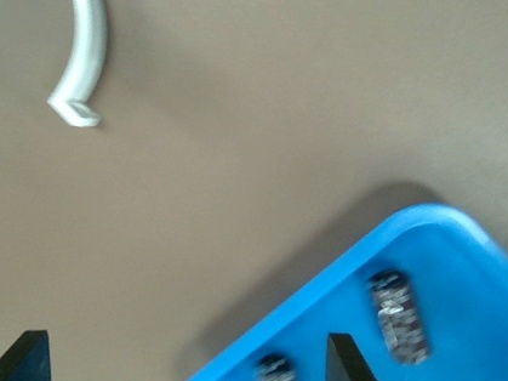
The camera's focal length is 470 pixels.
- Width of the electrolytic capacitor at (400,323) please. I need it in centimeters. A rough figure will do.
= 3
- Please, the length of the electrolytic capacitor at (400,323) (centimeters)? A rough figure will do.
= 6
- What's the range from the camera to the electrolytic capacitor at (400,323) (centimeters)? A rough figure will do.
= 32
